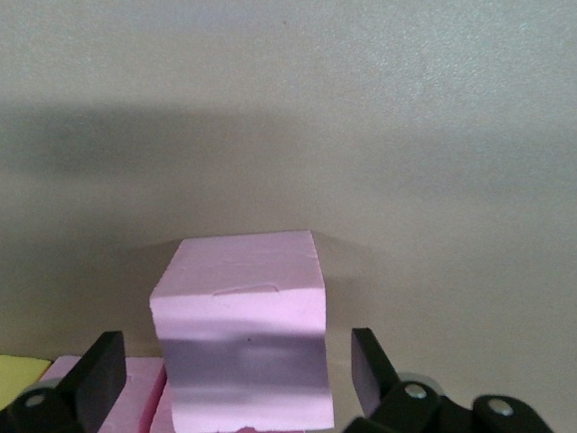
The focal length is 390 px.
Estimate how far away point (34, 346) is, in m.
0.209
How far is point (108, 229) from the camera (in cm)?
18.8
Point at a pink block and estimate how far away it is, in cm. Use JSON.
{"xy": [238, 302], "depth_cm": 13.2}
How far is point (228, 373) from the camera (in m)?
0.140
